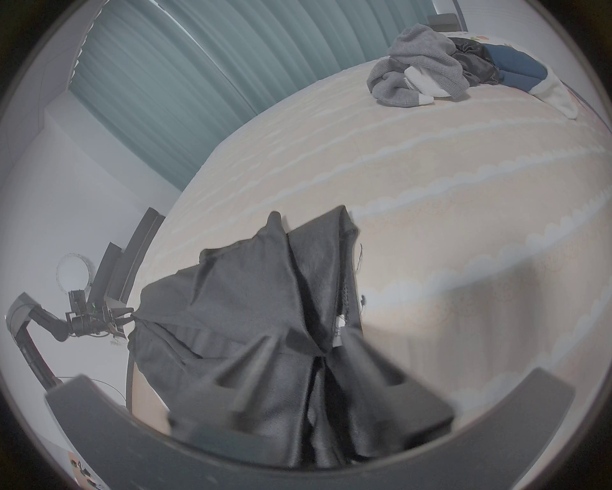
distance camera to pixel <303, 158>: 9.7 in
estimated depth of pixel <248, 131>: 27.5 in
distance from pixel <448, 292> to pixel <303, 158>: 10.0 in
